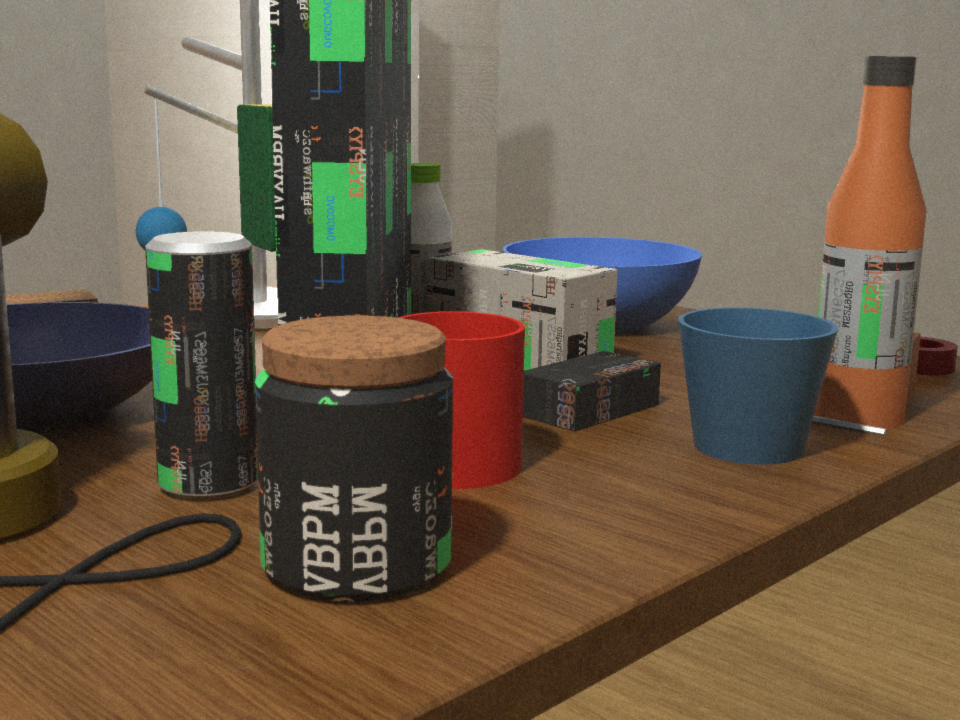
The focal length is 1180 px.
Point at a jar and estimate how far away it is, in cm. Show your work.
Location: (354, 456)
Endpoints: (354, 316), (354, 601)
Size in pixels = 601 - 316 = 285 px
Actual size ~ 12.6 cm
Distance from the camera = focal length * actual size / size in pixels = 1180 * 12.6 / 285 = 52.2 cm
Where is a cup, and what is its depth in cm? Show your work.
Location: (754, 380)
Endpoints: (686, 383), (820, 389)
Size in pixels = sqrt((820 - 686)**2 + (389 - 383)**2) = 134 px
Actual size ~ 7.6 cm
Distance from the camera = focal length * actual size / size in pixels = 1180 * 7.6 / 134 = 66.9 cm
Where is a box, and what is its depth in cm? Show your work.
Location: (533, 296)
Endpoints: (427, 298), (614, 325)
Size in pixels = sqrt((614 - 427)**2 + (325 - 298)**2) = 189 px
Actual size ~ 14.7 cm
Distance from the camera = focal length * actual size / size in pixels = 1180 * 14.7 / 189 = 91.8 cm
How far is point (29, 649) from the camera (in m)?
0.46
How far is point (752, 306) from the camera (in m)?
3.65
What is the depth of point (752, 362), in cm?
65.9
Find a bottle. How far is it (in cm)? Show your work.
Location: (874, 256)
Endpoints: (855, 422), (892, 56)
Size in pixels = sqrt((892 - 855)**2 + (422 - 56)**2) = 368 px
Actual size ~ 22.7 cm
Distance from the camera = focal length * actual size / size in pixels = 1180 * 22.7 / 368 = 72.8 cm
